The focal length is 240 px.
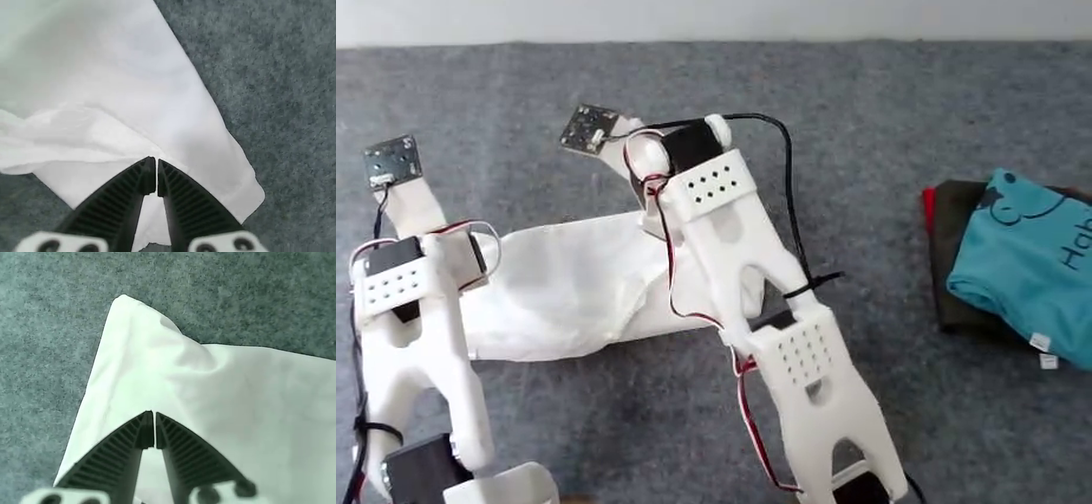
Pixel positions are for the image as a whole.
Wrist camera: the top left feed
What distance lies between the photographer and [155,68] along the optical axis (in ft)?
0.53

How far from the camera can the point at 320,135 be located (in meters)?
0.20

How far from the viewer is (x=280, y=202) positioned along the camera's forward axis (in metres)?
0.21

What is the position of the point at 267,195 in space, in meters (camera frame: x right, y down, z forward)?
(0.083, 0.061, 0.209)

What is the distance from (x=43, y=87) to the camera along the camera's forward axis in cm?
15.5

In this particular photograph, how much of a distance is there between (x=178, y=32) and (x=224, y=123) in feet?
0.25

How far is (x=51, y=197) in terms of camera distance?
182 mm

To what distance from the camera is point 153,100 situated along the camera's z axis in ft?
0.55

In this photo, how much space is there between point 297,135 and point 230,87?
0.07m

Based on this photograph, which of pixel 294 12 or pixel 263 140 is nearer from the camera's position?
pixel 294 12

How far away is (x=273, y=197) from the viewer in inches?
8.31

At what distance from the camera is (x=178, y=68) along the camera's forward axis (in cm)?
16.4

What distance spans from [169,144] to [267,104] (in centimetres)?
8.4

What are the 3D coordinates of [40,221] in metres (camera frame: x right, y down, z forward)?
(-0.104, 0.074, 0.186)

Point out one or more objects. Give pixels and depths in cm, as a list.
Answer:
- cloth (121, 95): 16.3 cm

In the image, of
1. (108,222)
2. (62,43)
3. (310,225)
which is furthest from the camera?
(310,225)

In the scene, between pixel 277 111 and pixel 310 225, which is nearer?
pixel 277 111

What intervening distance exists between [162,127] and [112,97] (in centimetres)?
4.1
